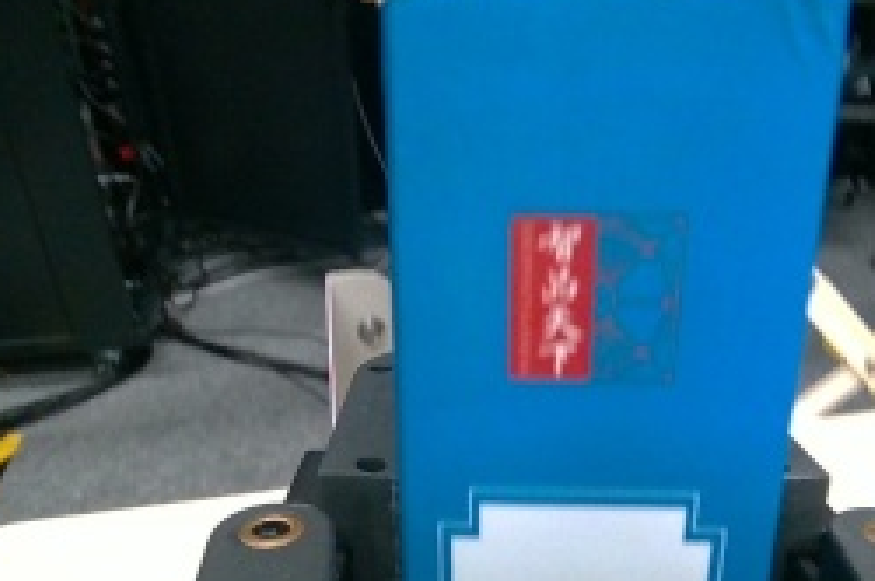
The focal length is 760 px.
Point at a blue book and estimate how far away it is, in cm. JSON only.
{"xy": [614, 103], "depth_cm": 5.5}
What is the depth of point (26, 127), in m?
1.261
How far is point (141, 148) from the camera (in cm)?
179.7
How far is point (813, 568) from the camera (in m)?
0.077
